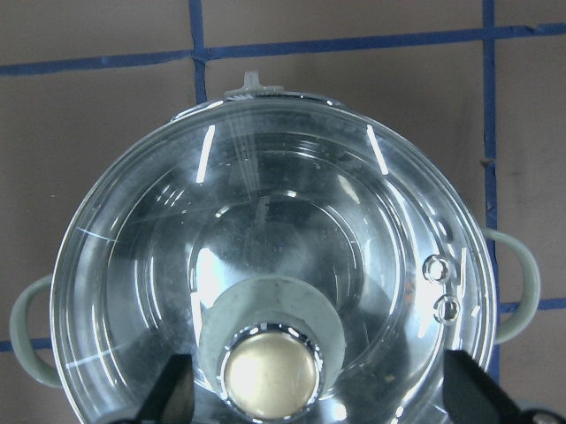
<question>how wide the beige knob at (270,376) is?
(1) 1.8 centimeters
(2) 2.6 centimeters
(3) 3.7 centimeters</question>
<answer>3</answer>
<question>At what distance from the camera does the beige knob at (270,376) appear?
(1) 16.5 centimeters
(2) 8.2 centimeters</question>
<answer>1</answer>
